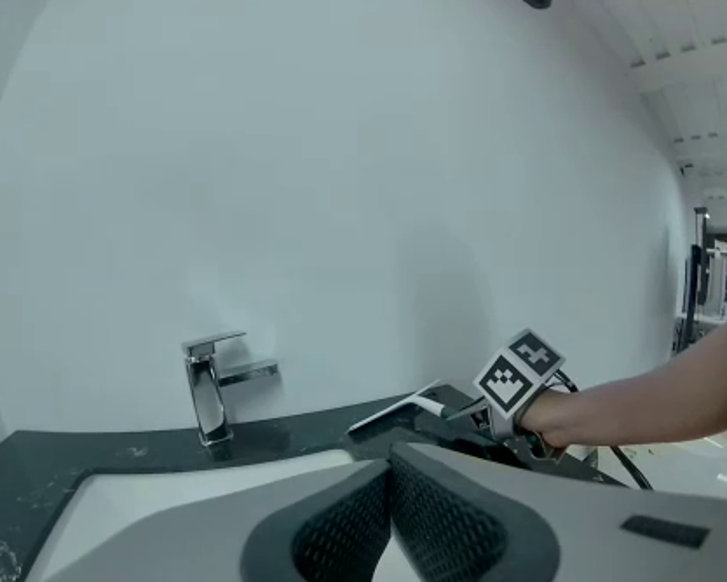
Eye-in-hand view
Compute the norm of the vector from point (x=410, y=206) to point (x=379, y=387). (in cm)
40.0 centimeters
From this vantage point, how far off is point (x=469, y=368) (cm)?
62.2 centimeters
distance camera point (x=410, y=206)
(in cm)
54.9 centimeters
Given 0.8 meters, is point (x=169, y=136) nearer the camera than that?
yes
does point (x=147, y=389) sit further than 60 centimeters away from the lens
no
